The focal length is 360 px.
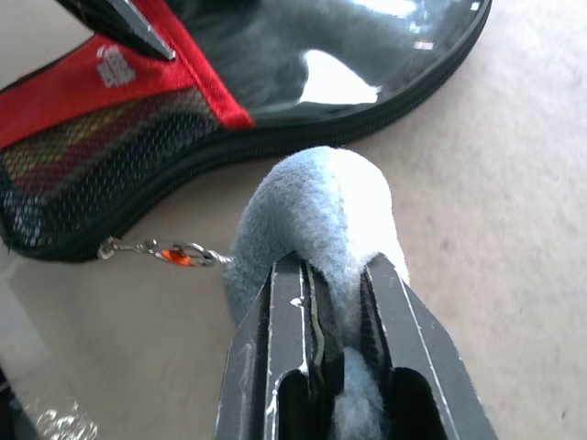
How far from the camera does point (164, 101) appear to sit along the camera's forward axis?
0.166 metres

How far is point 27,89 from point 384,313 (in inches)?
8.61

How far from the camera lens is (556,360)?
113 mm

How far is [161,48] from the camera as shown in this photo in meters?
0.163

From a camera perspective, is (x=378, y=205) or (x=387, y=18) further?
(x=387, y=18)

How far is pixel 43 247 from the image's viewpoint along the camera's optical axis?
0.161m

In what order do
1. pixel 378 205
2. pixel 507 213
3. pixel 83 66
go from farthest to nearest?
pixel 83 66, pixel 507 213, pixel 378 205

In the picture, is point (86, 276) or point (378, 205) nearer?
point (378, 205)

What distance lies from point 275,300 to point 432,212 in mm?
97

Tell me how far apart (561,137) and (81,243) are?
0.690 feet

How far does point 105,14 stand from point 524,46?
0.603 feet

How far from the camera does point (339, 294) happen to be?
72 mm

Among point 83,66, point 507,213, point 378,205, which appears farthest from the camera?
point 83,66

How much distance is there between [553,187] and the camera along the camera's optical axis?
138mm

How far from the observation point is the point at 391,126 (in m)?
0.157

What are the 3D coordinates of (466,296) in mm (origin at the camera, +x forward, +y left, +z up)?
(128, -63, -27)

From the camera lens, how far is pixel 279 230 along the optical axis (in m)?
0.090

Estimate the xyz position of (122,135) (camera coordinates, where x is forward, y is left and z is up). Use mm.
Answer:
(166, 77, 39)

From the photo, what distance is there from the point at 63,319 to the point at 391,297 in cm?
15.7

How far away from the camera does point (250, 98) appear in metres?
0.158

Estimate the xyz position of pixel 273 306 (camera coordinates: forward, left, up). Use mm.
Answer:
(67, 3, -16)

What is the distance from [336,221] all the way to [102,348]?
0.427ft
